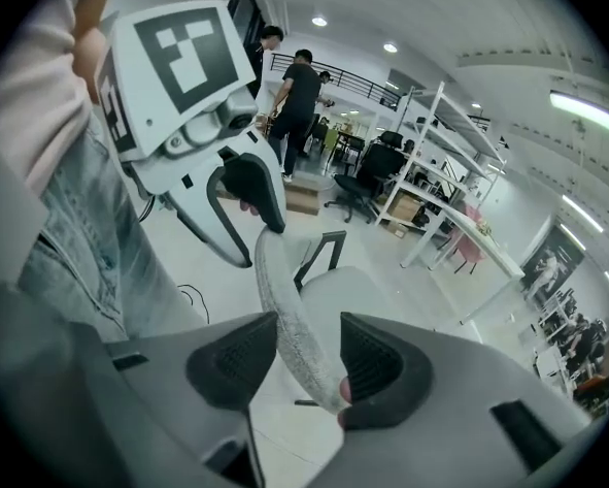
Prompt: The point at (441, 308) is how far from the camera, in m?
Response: 1.186 meters

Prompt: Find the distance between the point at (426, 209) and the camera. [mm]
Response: 2153 millimeters

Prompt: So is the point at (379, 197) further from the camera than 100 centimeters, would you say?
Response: Yes

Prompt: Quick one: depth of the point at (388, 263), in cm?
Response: 151.8 centimeters

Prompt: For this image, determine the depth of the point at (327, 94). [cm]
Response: 483.2 centimeters

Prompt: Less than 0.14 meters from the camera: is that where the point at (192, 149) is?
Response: Yes

